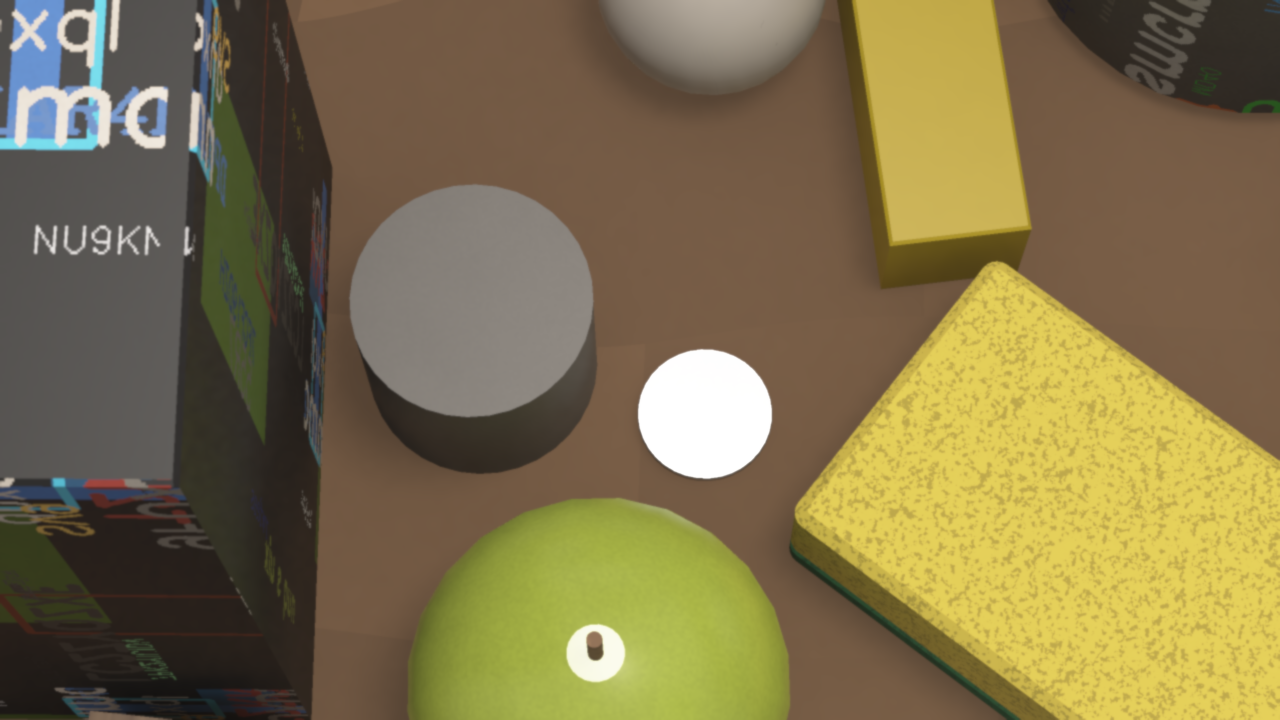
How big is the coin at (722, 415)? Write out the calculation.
Physical size ≈ 2.3 cm
Edge pixels: (638, 415), (771, 415)
Size in the image = 771 - 638 = 133 px
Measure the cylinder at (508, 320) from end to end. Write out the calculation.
Physical size ≈ 3.8 cm
Edge pixels: (362, 357), (592, 300)
Size in the image = √((592 - 362)² + (357 - 300)²) = 237 px
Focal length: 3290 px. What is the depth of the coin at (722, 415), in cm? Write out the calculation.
Depth = focal length · physical size / size in the image = 3290 · 2.3 / 133 = 56.9 cm
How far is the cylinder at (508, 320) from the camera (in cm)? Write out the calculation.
Depth = focal length · physical size / size in the image = 3290 · 3.8 / 237 = 52.8 cm
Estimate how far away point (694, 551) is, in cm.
50.8
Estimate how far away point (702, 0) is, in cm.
54.5
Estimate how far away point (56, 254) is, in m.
0.404
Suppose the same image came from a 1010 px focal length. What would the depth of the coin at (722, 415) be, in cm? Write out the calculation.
Depth = focal length · physical size / size in the image = 1010 · 2.3 / 133 = 17.5 cm
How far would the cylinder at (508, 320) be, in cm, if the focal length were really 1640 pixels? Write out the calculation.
Depth = focal length · physical size / size in the image = 1640 · 3.8 / 237 = 26.3 cm
